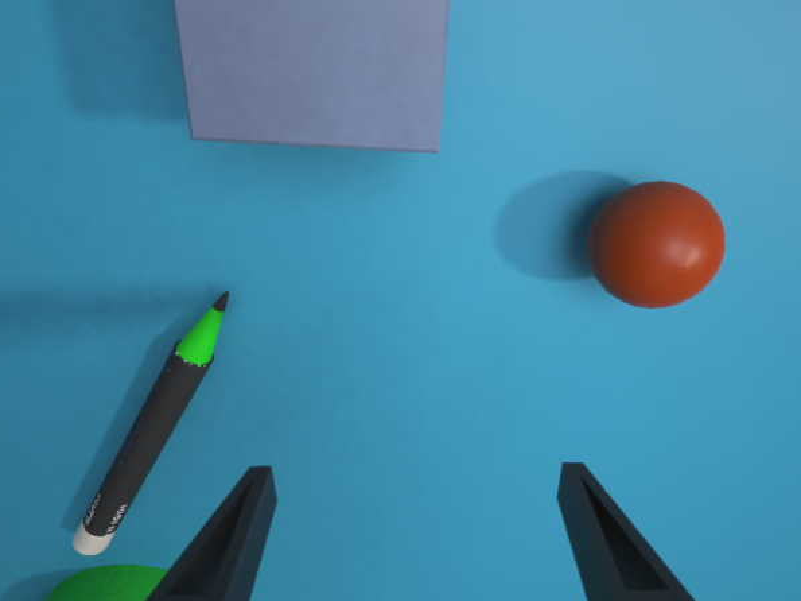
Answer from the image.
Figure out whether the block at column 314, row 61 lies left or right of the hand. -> left
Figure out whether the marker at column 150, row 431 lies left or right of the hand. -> left
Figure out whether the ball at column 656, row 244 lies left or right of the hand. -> right
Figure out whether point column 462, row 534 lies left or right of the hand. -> right
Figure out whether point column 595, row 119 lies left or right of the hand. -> right
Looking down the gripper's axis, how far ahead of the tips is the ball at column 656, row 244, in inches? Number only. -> 2.4
